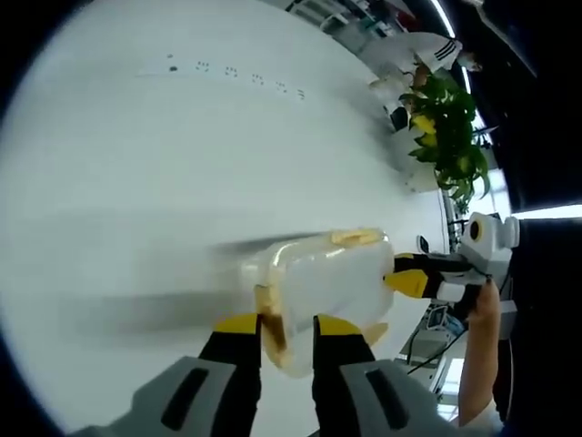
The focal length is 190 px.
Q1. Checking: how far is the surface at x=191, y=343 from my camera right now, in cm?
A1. 13.5

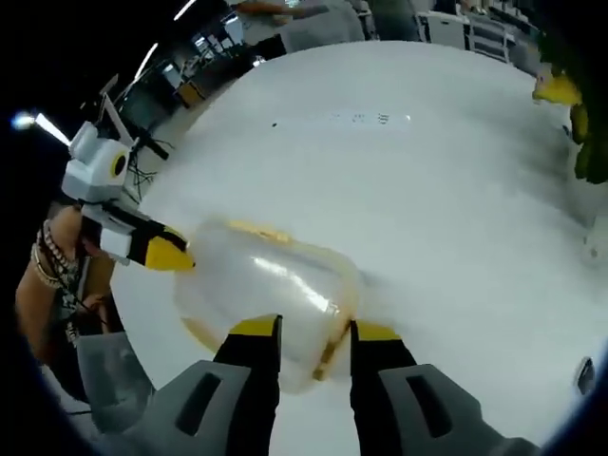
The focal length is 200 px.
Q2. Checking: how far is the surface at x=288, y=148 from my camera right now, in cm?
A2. 30.3

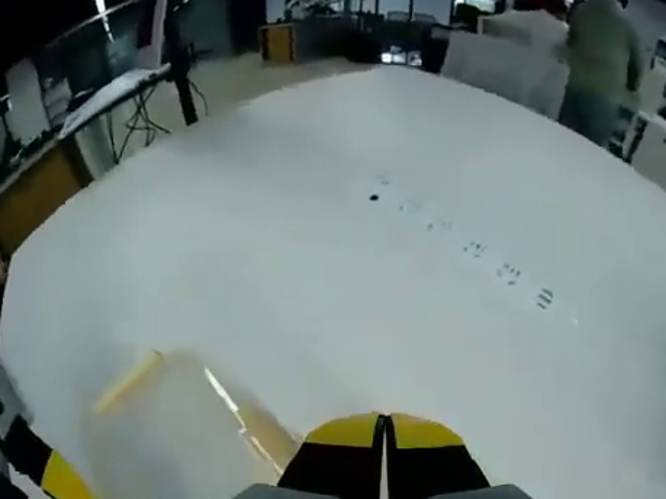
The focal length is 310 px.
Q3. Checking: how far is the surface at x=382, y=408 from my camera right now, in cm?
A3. 18.4

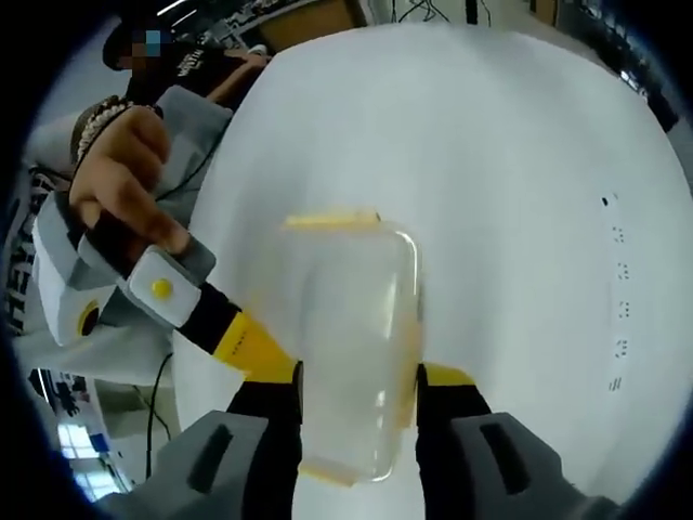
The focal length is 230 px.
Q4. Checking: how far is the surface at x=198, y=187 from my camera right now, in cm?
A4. 33.3

